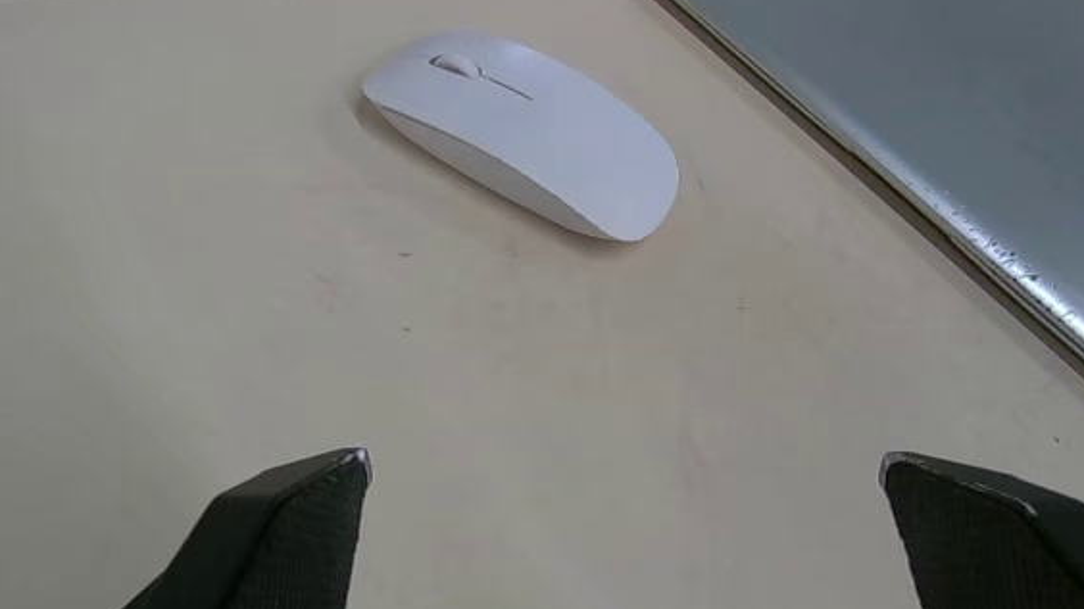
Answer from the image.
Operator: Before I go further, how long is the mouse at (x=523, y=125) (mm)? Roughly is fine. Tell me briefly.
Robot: Maybe 110 millimetres.
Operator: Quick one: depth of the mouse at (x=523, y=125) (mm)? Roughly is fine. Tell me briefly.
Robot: Looks like 253 millimetres.
